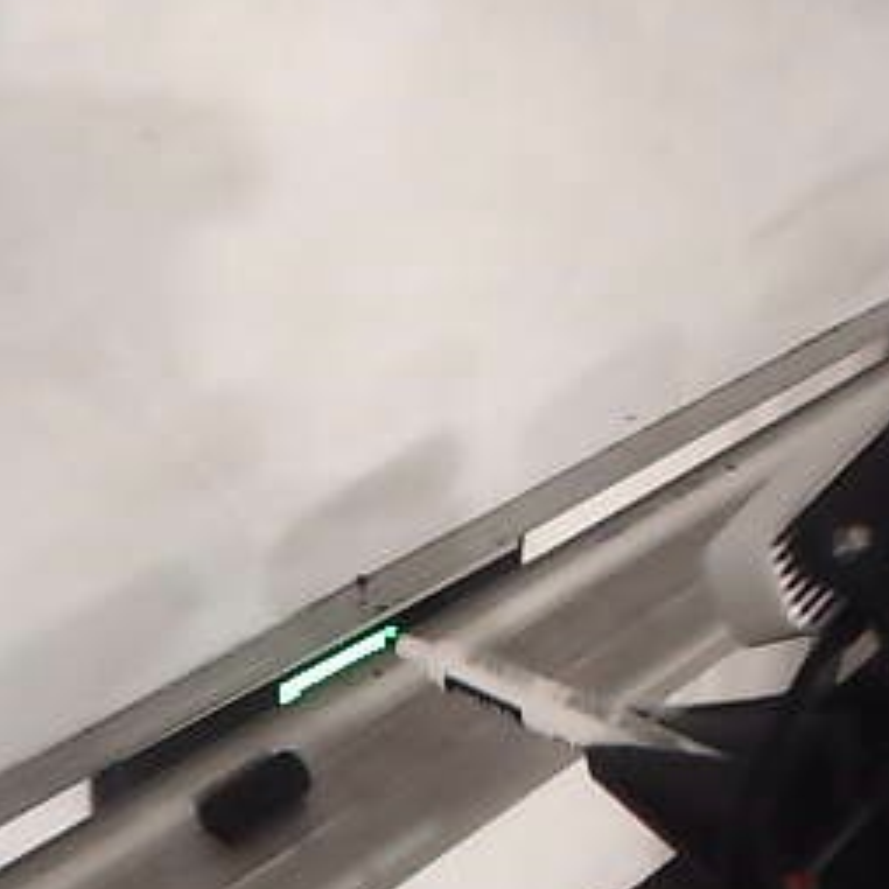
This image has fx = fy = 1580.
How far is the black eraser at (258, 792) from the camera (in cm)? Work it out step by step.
Physical size ~ 3.7 cm
Endpoints: (205, 826), (306, 764)
Size in the image = sqrt((306 - 205)**2 + (826 - 764)**2) = 119 px
Distance = focal length * physical size / size in the image = 1580 * 3.7 / 119 = 49.1 cm
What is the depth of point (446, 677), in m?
0.471
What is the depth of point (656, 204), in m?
0.512
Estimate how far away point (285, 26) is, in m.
0.367
